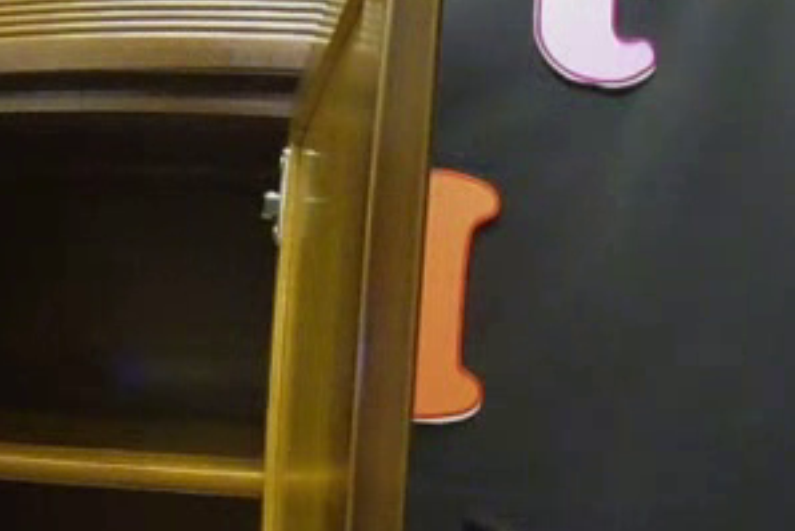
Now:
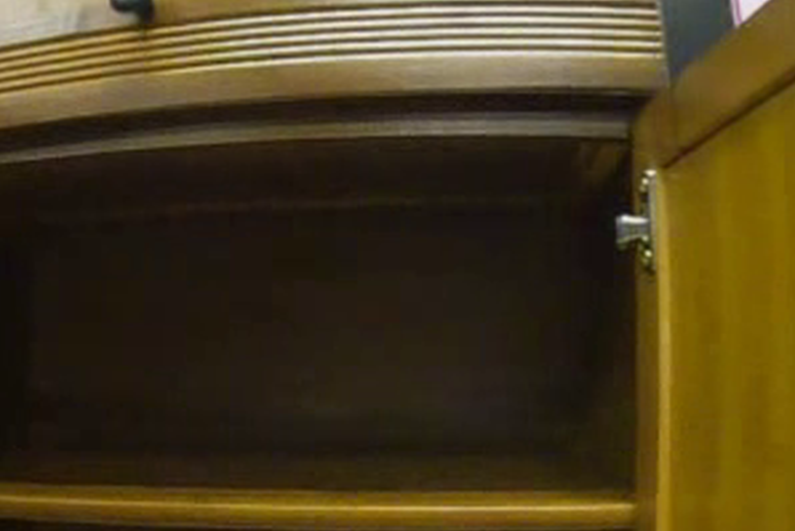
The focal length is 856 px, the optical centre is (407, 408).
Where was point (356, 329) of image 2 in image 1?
[98, 295]
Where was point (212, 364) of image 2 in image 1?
out of view
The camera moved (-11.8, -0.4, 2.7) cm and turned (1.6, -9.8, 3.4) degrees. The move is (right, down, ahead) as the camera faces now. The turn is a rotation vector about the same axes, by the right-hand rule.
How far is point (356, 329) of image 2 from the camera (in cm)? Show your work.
Match in image 1: (98, 295)
Lens distortion: too large to triangulate
Estimated depth ~ 79.7 cm
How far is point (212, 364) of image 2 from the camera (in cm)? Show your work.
Match in image 1: out of view, so can't triangulate
Estimated depth ~ 81.1 cm
